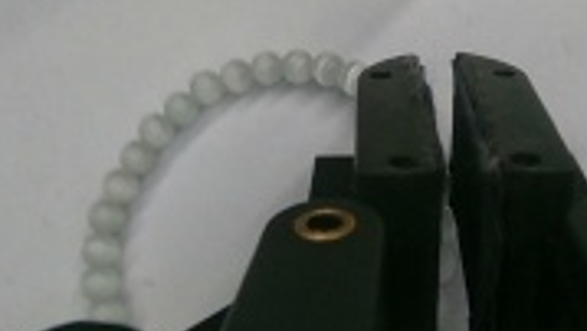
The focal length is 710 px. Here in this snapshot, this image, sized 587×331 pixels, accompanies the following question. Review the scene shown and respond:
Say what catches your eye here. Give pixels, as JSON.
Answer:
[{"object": "pale bead bracelet", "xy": [149, 155]}]

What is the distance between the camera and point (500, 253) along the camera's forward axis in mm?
83

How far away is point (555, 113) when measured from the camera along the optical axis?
4.58 inches

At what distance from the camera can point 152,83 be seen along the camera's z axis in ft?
0.450

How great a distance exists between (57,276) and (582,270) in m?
0.088

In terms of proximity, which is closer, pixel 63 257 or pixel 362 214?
pixel 362 214

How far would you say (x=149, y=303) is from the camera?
0.119 m

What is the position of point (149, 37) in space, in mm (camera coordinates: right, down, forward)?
(-27, -25, 142)

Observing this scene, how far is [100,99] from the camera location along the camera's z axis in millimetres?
138

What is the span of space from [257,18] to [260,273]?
0.252 ft

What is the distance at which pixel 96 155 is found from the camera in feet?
0.436

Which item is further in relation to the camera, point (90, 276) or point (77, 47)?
point (77, 47)

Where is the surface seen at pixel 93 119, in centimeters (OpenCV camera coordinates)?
(-3.6, -0.8, 13.7)

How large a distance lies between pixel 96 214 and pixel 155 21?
40 mm

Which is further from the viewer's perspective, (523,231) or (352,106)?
(352,106)

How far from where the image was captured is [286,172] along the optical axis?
12.3 centimetres

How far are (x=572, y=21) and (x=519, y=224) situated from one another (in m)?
0.058

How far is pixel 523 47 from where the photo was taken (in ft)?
0.403
